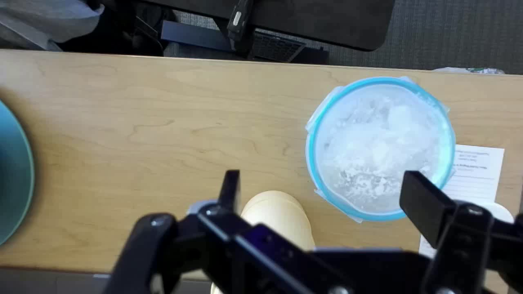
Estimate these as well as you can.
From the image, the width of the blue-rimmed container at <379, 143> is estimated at 16.4 cm.
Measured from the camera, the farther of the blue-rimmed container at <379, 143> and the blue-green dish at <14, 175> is the blue-green dish.
